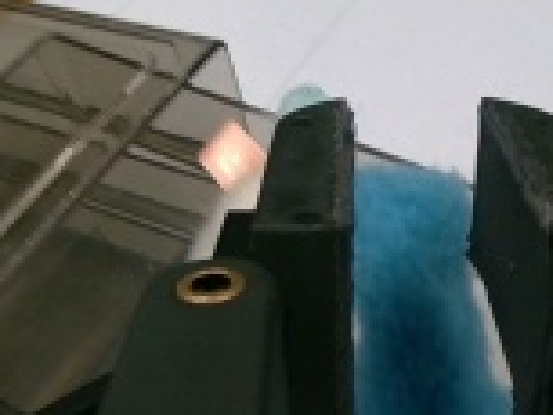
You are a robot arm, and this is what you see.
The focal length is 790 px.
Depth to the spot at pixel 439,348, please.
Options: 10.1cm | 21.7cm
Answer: 10.1cm
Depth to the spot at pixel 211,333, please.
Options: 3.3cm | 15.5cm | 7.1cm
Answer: 7.1cm
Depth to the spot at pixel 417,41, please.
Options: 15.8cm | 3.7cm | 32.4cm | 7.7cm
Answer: 32.4cm
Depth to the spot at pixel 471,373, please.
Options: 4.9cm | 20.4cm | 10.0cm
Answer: 10.0cm
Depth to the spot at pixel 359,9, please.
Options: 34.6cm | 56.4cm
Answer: 34.6cm
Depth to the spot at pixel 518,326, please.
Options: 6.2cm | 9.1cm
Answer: 9.1cm
